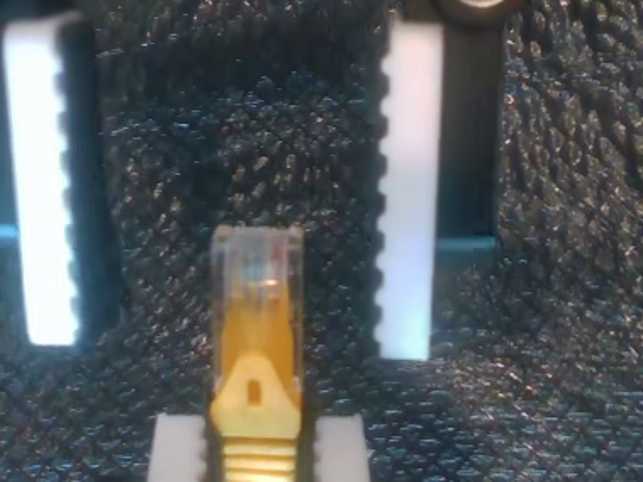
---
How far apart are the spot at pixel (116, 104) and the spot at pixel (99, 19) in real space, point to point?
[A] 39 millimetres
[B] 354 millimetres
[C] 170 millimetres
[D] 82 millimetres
A
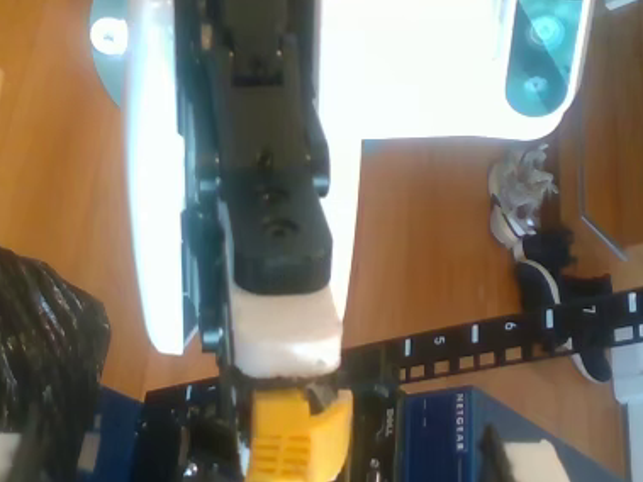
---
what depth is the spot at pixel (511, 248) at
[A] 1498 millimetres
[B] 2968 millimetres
B
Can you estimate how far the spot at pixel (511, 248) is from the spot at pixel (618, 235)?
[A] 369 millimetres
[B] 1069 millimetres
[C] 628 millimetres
A
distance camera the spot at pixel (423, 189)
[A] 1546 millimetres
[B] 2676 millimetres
B
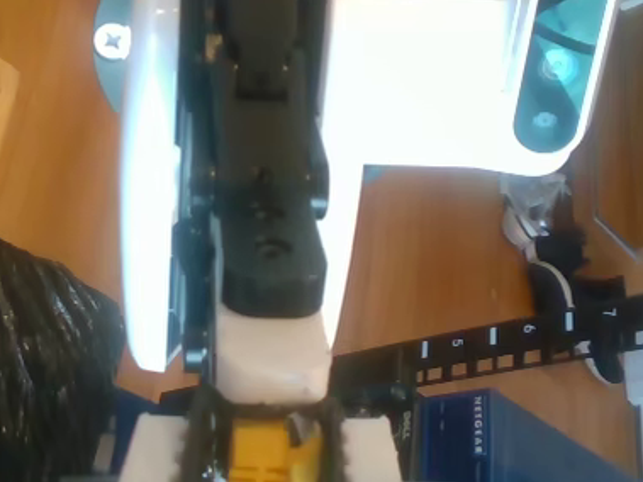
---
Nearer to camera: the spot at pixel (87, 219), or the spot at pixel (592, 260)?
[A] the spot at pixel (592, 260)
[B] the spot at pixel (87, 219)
B
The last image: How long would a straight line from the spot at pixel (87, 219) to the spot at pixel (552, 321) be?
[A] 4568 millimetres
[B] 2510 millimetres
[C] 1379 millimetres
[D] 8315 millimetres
C
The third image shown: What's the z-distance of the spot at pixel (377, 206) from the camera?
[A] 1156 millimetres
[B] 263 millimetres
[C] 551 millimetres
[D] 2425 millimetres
D
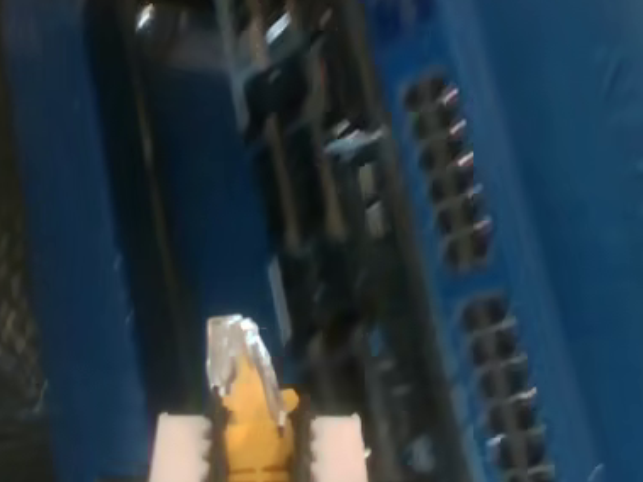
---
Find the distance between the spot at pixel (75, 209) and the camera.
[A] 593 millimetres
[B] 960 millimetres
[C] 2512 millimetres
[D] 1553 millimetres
A
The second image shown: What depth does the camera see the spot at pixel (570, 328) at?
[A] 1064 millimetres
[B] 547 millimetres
B
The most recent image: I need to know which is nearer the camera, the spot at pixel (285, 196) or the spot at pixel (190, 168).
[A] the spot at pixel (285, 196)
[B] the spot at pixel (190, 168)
A
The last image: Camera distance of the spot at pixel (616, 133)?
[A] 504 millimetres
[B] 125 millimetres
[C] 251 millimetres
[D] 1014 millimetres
A
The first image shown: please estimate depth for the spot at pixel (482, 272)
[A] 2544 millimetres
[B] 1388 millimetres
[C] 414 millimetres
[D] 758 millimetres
C
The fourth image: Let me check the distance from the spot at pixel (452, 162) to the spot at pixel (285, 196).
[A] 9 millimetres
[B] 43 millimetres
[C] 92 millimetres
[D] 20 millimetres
C
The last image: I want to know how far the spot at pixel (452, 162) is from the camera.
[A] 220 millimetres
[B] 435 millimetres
B
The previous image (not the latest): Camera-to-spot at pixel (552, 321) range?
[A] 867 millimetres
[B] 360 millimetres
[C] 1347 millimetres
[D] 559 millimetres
D
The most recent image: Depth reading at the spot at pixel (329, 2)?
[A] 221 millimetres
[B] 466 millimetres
B
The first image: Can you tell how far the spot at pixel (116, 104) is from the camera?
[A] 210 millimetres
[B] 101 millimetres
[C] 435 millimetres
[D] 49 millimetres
C
